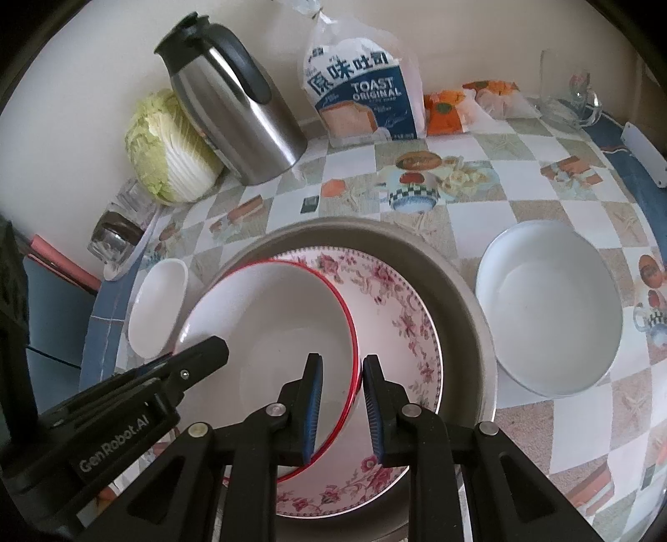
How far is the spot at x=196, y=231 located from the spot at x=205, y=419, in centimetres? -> 32.1 cm
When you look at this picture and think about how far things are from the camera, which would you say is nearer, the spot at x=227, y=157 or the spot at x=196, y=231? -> the spot at x=227, y=157
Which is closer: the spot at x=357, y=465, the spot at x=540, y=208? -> the spot at x=357, y=465
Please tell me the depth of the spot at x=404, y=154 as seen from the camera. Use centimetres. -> 26.6 cm
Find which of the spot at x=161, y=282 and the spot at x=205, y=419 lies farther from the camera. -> the spot at x=161, y=282
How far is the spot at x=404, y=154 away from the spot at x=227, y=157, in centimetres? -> 24.0 cm
